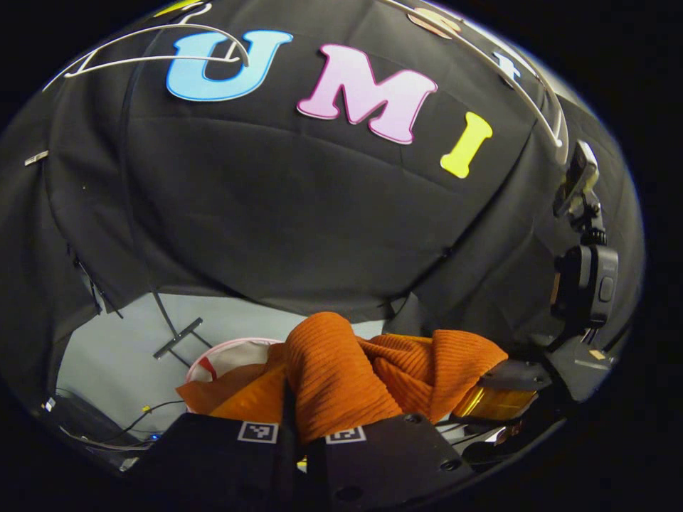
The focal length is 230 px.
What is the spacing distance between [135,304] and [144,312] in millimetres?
86

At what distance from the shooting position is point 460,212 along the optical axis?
78.1cm

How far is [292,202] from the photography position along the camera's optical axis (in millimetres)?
666

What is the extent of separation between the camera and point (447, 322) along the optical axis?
1.046m

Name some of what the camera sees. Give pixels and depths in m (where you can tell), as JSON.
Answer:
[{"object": "orange ribbed garment", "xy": [339, 377]}, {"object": "pale floor", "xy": [132, 355], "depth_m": 0.603}]

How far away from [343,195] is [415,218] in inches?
11.25

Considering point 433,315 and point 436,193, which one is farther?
point 433,315

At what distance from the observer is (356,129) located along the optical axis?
1.701 feet

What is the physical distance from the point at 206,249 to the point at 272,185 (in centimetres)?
40.0

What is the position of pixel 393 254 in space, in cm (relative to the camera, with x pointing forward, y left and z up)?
(91.4, -21.2, 0.8)

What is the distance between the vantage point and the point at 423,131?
0.530 meters

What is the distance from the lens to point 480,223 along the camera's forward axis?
32.10 inches

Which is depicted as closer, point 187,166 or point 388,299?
point 187,166

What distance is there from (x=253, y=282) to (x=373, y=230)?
0.570m

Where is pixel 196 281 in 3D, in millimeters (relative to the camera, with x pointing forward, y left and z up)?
(933, 699, -145)

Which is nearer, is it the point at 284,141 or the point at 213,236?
the point at 284,141

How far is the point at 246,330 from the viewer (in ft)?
3.213

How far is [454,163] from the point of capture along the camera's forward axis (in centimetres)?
61.5
